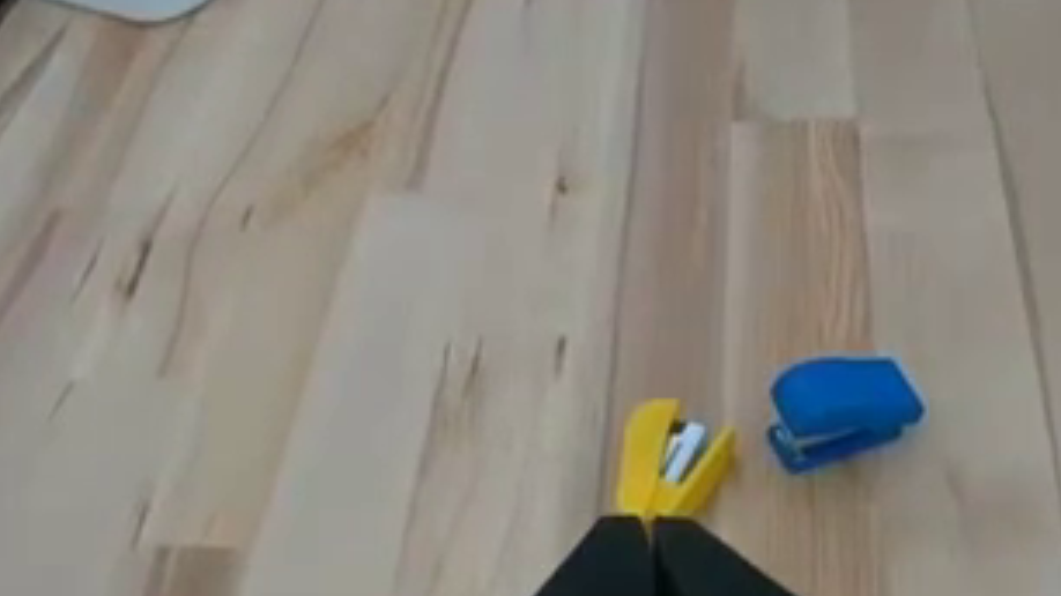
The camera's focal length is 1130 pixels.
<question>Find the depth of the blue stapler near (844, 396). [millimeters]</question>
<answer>296</answer>
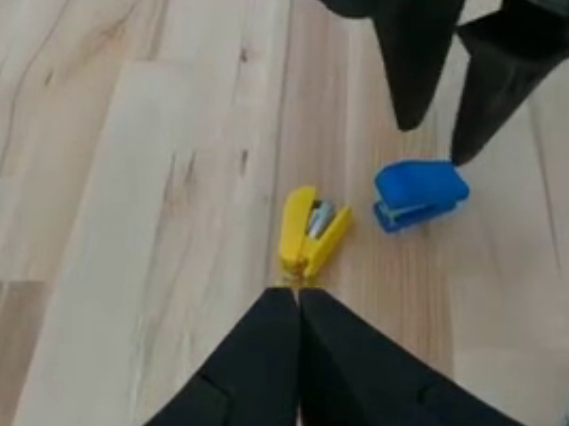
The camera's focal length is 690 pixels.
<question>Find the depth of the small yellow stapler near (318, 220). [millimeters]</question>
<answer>301</answer>
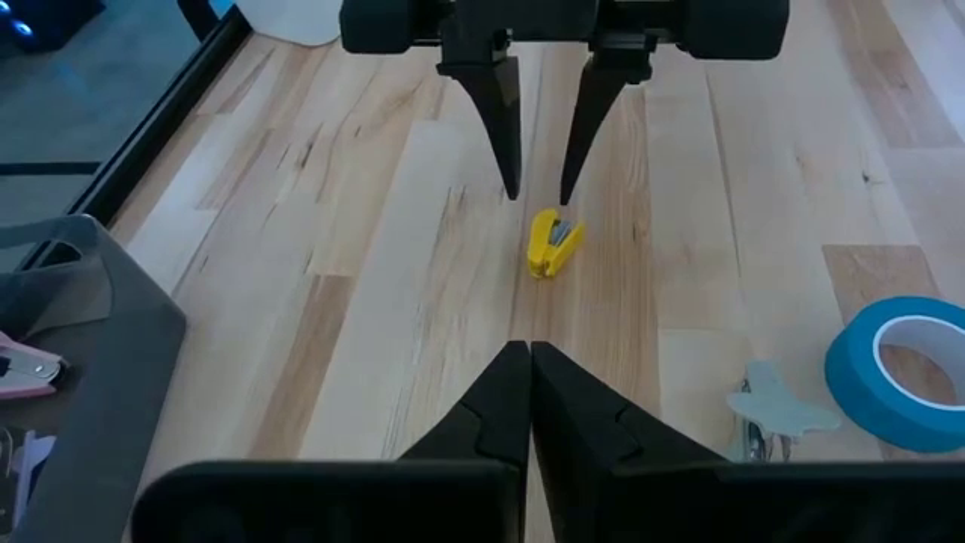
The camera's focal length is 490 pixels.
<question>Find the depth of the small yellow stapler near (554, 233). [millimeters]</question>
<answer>283</answer>
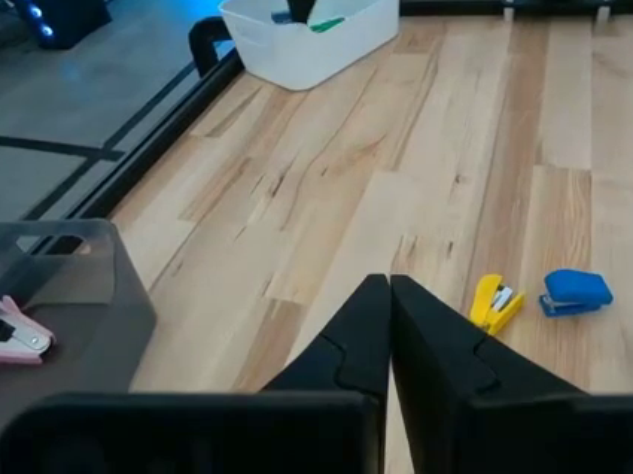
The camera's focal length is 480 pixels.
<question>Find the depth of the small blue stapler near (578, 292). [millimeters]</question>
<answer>287</answer>
